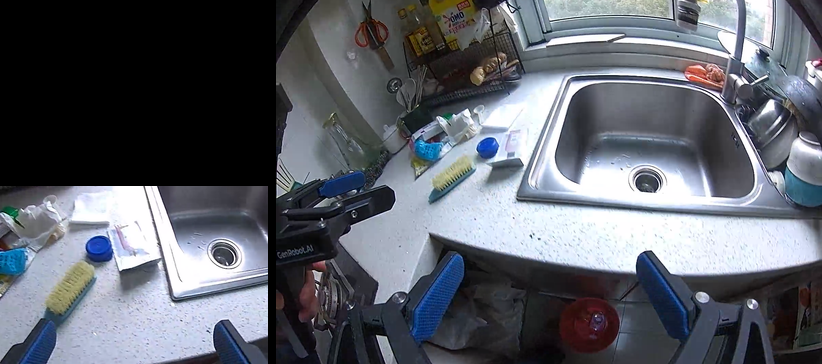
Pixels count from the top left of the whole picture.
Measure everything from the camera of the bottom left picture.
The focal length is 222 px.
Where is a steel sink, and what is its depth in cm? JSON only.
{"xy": [234, 220], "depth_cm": 64.0}
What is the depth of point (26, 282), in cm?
32.1
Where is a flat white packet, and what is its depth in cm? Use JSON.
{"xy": [133, 248], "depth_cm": 35.1}
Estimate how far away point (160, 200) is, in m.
0.431
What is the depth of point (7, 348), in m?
0.260
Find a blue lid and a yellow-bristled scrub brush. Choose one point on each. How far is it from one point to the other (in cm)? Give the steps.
Blue lid: at (99, 248), depth ≈ 33.4 cm
Yellow-bristled scrub brush: at (70, 292), depth ≈ 28.4 cm
Gap across the image ≈ 6.8 cm
Depth gap = 33.4 - 28.4 = 5.0 cm
Distance = √(gap across the image² + depth gap²) = √(6.8² + 5.0²) = 8.4 cm
